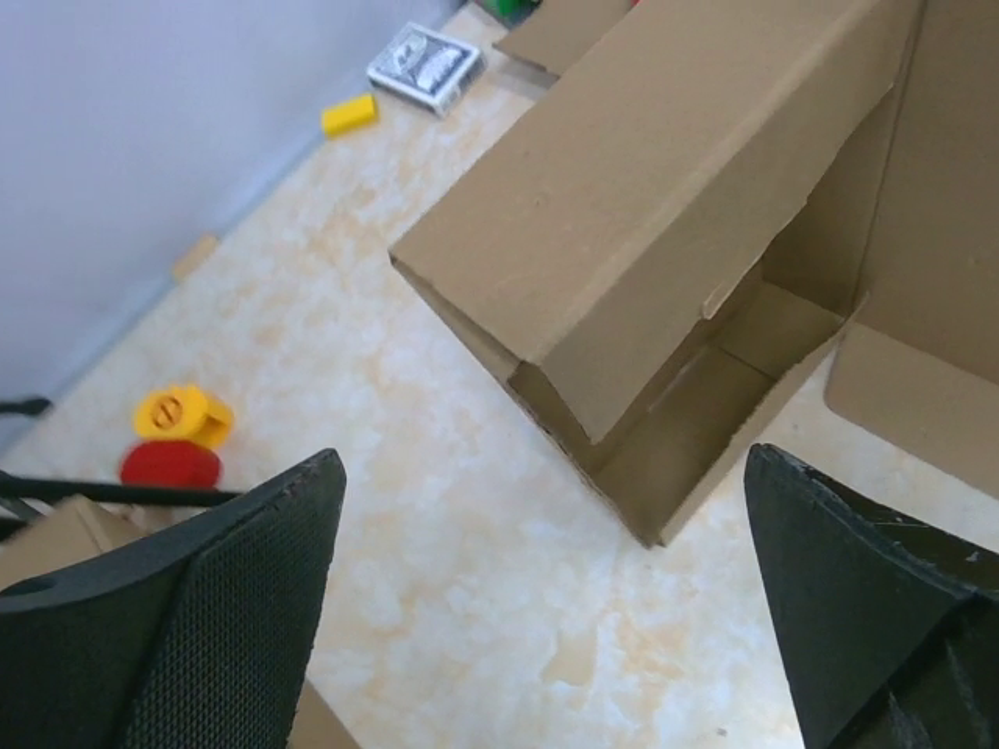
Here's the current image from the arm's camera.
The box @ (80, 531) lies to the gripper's left.
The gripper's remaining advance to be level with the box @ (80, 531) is 0.085 metres.
